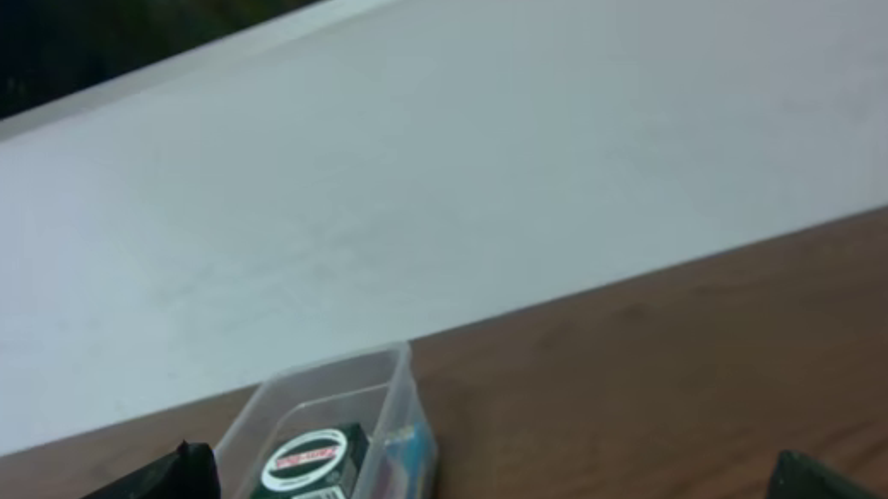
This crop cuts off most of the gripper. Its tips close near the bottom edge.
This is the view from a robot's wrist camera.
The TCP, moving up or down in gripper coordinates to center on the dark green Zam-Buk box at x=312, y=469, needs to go 0.168 metres down.
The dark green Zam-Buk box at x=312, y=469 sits 0.276 metres from the gripper's fingertips.
